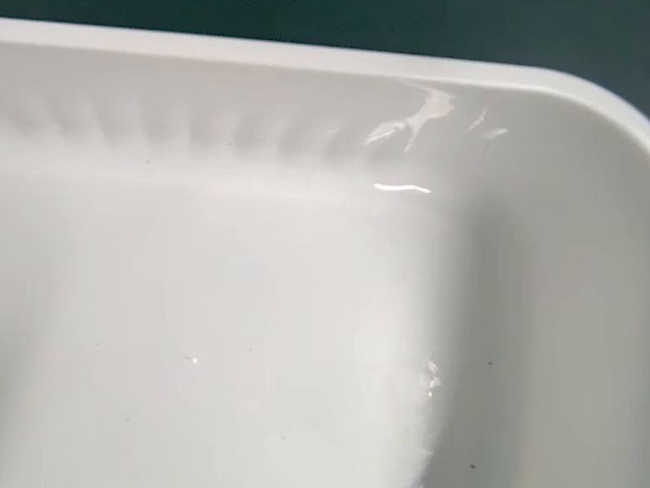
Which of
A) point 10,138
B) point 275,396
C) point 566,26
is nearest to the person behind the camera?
point 10,138

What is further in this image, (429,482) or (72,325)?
(429,482)

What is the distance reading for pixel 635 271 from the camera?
0.178 m

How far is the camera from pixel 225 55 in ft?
0.460

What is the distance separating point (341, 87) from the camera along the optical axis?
0.501 ft

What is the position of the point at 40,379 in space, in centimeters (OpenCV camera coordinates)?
(-9.8, 4.4, 18.0)

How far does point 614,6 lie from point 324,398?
0.544 ft

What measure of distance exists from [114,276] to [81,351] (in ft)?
0.090

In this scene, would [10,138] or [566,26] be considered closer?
[10,138]

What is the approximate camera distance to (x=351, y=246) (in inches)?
8.39

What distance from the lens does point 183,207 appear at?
0.198 meters

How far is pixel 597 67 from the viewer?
0.246 meters

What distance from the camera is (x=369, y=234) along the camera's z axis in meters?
0.215

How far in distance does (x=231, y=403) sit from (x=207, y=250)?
51 millimetres

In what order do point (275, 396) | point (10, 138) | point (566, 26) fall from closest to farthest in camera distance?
point (10, 138), point (275, 396), point (566, 26)

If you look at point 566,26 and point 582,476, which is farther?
point 566,26

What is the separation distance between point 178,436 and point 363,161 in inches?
4.18

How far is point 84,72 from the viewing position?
14.5 centimetres

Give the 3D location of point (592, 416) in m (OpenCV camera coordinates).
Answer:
(0.071, 0.046, 0.189)

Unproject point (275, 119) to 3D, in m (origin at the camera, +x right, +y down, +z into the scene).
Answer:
(-0.016, -0.033, 0.170)

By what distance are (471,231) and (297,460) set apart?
97mm

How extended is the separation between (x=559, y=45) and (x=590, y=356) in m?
0.108

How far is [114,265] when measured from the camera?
0.624 feet
